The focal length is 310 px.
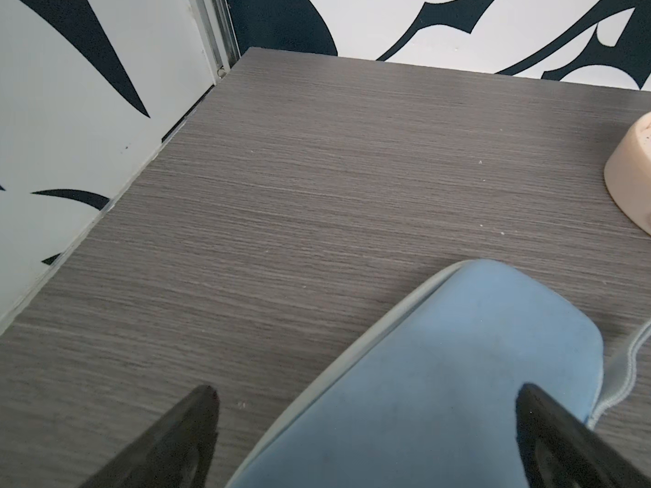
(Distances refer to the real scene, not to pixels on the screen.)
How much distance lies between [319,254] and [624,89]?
16.26 inches

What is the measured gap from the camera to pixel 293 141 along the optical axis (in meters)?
0.29

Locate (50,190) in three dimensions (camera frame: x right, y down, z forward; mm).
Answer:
(-219, -41, 274)

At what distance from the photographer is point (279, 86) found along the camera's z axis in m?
0.36

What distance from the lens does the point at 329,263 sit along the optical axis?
0.21 m

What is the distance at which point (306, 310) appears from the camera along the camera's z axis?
0.19 m

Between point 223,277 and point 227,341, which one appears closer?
point 227,341

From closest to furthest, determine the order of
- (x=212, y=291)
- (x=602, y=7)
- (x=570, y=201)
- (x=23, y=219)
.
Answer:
(x=212, y=291) < (x=570, y=201) < (x=23, y=219) < (x=602, y=7)

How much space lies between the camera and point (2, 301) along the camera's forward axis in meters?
0.26

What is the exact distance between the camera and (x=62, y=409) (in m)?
0.17

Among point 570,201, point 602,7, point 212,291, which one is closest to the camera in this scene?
point 212,291

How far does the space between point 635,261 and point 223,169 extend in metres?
0.32

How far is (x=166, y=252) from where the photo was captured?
224 millimetres

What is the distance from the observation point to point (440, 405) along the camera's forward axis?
119 mm

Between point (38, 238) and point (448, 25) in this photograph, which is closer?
point (38, 238)

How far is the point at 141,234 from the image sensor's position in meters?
0.23

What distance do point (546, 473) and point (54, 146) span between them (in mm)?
356

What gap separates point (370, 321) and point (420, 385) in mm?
60

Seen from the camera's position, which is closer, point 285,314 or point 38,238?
point 285,314

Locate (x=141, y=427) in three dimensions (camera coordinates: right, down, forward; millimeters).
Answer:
(-86, 81, 161)

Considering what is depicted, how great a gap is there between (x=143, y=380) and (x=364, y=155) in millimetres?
215

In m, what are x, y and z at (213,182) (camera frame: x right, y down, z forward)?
(-0.090, -0.048, 0.264)

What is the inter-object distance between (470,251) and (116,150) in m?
0.34
